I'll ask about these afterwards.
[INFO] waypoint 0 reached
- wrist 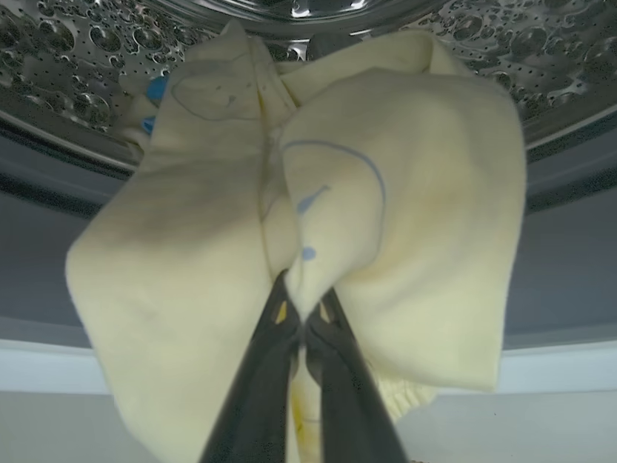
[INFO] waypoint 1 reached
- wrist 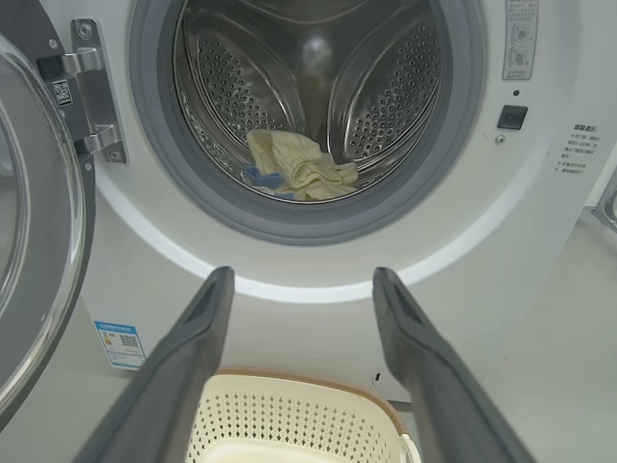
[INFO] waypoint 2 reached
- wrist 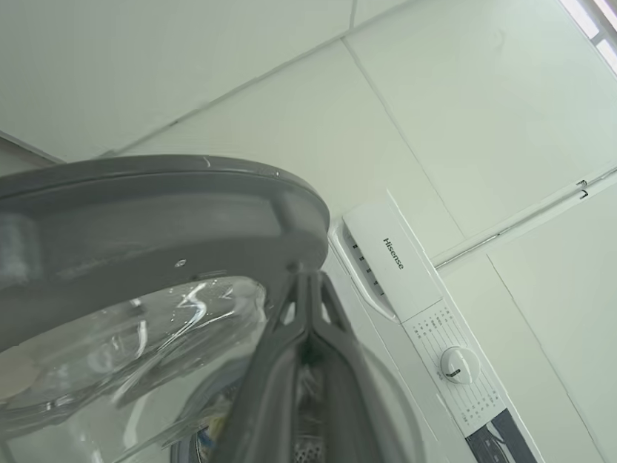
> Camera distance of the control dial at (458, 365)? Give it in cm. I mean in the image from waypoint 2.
43.0 cm
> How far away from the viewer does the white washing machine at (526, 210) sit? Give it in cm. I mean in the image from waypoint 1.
36.1 cm
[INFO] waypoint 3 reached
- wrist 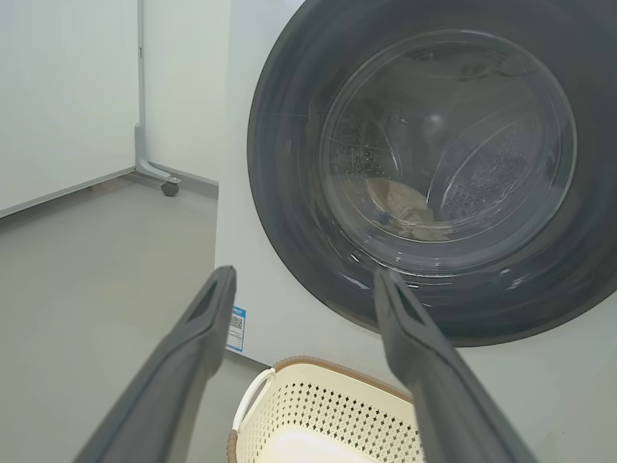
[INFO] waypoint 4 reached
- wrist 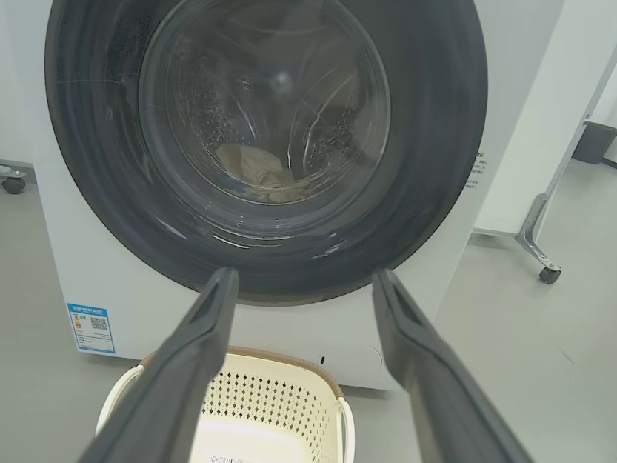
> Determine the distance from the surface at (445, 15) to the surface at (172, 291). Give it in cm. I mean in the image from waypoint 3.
81.0 cm
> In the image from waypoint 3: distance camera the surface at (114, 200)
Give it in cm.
131.2 cm
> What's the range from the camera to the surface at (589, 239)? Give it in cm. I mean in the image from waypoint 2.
111.9 cm
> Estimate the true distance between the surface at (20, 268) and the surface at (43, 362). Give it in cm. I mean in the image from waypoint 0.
10.7 cm
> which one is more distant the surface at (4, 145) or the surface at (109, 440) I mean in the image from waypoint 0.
the surface at (109, 440)
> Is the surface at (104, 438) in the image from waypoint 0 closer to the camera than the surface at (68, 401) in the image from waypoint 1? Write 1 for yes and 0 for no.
1
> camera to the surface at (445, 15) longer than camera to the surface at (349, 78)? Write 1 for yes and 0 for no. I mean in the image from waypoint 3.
0
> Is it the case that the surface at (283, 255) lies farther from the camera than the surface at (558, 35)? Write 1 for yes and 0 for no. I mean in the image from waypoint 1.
1
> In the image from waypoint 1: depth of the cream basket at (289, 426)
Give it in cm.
50.7 cm
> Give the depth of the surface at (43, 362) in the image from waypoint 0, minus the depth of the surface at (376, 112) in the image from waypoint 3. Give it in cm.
-28.4 cm
